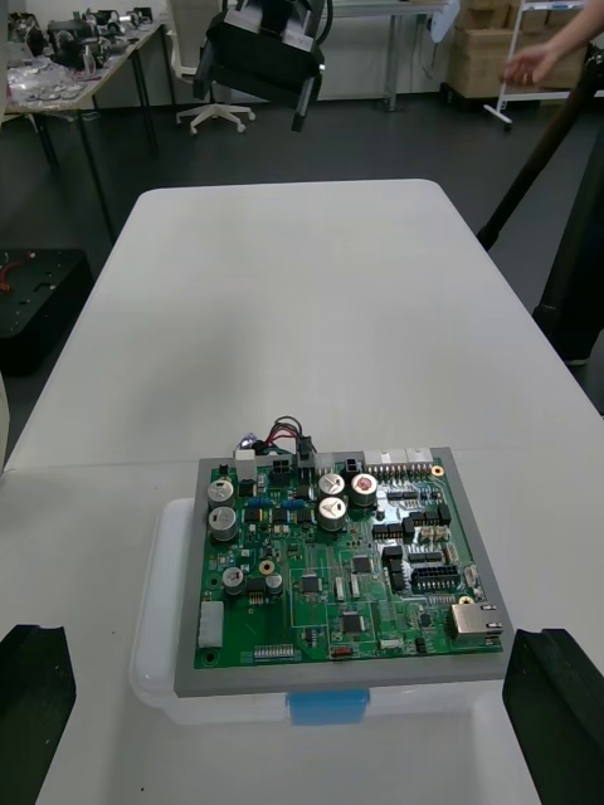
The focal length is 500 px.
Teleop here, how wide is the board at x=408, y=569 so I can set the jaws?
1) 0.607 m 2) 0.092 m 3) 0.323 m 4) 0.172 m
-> 4) 0.172 m
